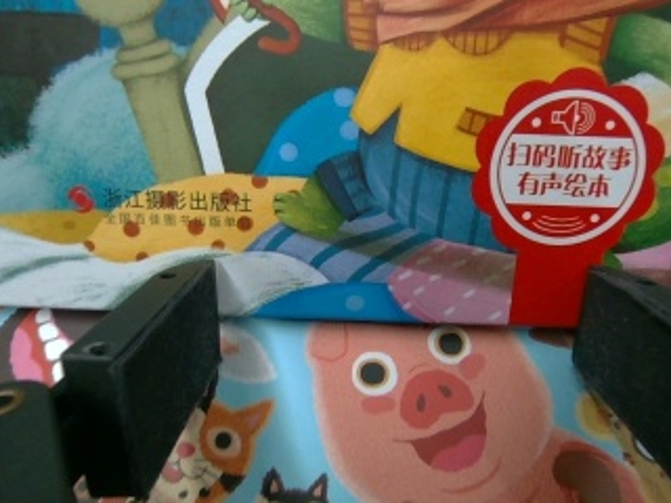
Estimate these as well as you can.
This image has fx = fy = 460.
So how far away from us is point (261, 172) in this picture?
8.6 centimeters
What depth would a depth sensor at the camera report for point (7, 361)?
10.3 centimeters
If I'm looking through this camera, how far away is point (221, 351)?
10.3 centimeters
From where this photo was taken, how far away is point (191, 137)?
8.6 centimeters
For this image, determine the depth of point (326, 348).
10.2 centimeters
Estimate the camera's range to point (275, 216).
8.8 centimeters
